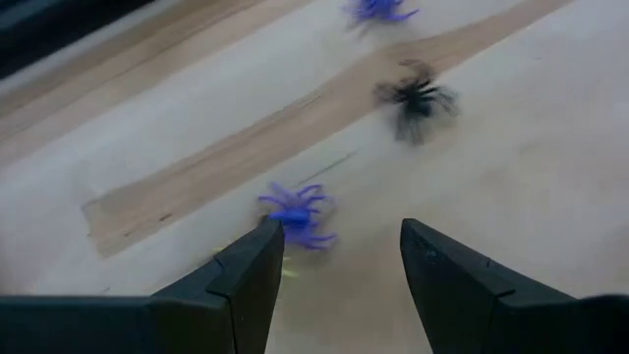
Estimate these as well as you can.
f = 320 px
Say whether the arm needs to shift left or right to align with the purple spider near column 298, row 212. Left, I think.
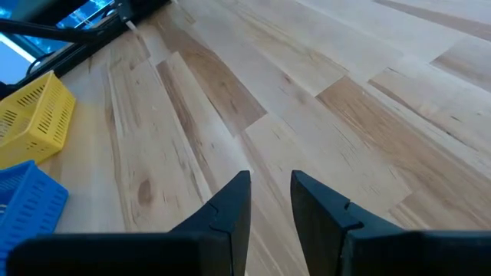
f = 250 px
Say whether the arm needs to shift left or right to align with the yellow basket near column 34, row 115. Left, I think.
